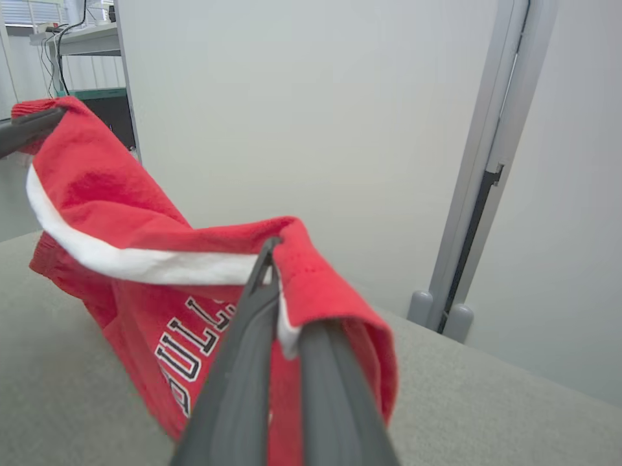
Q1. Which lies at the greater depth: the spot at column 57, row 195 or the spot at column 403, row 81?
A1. the spot at column 403, row 81

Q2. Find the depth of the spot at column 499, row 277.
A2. 566 mm

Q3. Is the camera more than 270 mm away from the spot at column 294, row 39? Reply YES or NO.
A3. YES

